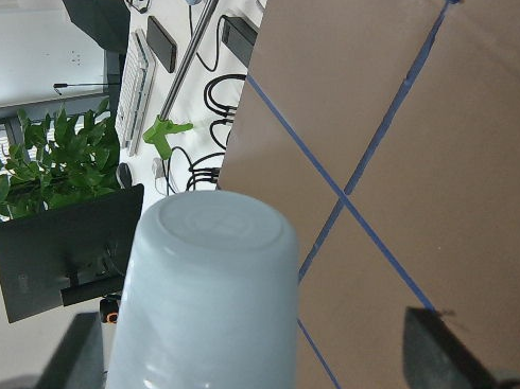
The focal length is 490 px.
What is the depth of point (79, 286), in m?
1.14
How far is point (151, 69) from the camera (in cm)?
126.0
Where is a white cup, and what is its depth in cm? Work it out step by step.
Position in the image: (209, 307)
Edges: (123, 294), (296, 294)
Size in the image = 296 − 123 = 173 px
Actual size ≈ 5.8 cm
Depth = focal length × actual size / size in the image = 490 × 5.8 / 173 = 16.4 cm
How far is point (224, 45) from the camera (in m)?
0.85
